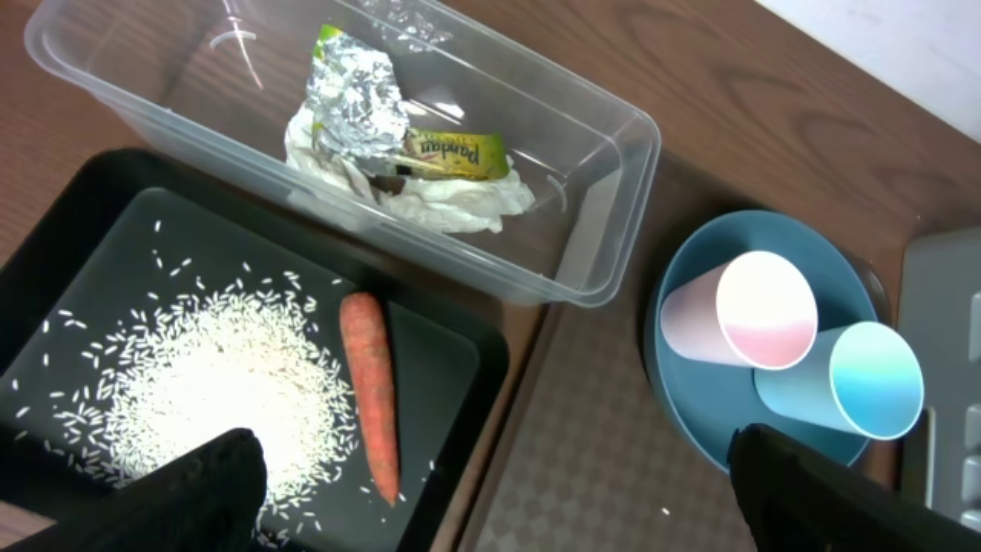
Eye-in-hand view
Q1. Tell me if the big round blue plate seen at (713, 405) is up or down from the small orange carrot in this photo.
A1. down

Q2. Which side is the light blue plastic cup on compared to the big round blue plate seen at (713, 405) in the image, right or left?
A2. right

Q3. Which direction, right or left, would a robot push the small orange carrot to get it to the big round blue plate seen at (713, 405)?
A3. right

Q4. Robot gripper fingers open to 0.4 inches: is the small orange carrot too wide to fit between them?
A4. yes

